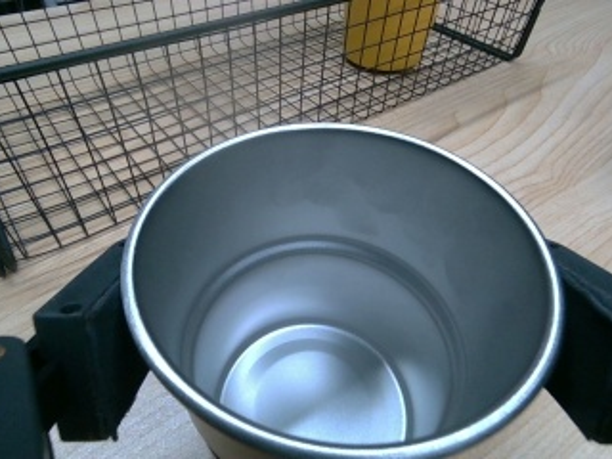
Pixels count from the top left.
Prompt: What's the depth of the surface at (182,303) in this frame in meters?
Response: 0.088

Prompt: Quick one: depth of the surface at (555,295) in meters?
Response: 0.066

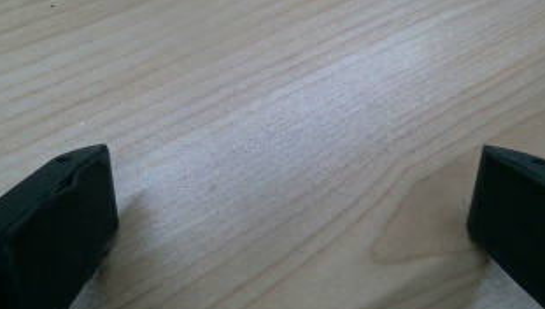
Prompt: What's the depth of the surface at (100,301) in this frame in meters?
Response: 0.090

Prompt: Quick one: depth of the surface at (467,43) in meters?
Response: 0.128

